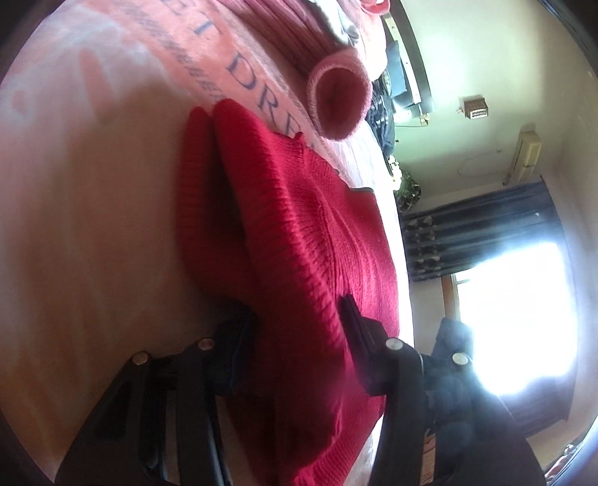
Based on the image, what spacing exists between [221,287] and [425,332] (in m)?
2.789

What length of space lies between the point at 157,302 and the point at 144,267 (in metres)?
0.014

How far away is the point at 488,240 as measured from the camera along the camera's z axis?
2.023 meters

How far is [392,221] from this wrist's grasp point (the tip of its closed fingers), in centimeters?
76.9

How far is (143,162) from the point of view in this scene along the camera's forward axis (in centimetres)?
7.1

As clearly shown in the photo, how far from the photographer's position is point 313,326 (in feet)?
0.281

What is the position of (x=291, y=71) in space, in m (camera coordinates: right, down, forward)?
(-0.011, -0.229, 0.237)

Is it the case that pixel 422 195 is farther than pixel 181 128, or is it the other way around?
pixel 422 195

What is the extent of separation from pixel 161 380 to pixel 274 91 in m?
0.234

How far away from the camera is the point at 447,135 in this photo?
170.1 cm

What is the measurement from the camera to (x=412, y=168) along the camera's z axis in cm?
221.8

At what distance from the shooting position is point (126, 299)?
5.9cm

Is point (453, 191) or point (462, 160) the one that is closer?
point (462, 160)

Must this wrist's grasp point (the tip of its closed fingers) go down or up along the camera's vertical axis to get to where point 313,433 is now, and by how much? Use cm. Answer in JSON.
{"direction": "down", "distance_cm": 4.7}

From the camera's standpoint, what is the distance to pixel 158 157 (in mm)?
78

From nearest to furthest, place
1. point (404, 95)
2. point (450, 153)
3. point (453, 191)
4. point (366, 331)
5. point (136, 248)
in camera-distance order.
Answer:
point (136, 248) < point (366, 331) < point (404, 95) < point (450, 153) < point (453, 191)

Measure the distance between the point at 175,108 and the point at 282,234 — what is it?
3.31 inches

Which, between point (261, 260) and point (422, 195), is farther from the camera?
point (422, 195)

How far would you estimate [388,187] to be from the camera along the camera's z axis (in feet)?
3.363

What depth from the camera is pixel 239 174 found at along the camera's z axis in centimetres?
9.1

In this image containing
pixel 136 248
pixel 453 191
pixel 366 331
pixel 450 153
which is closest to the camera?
pixel 136 248

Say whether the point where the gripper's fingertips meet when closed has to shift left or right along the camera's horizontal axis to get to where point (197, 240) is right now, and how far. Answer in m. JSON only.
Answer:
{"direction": "left", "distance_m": 0.043}

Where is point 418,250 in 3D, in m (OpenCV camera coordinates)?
(1.464, 0.064, 2.552)

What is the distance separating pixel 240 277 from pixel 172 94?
9.8 centimetres

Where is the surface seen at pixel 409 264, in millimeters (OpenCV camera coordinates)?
(1333, 237, 2567)

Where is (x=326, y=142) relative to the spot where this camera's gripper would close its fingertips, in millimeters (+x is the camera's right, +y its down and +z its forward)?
(37, -176, 159)

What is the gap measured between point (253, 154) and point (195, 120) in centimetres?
4.0
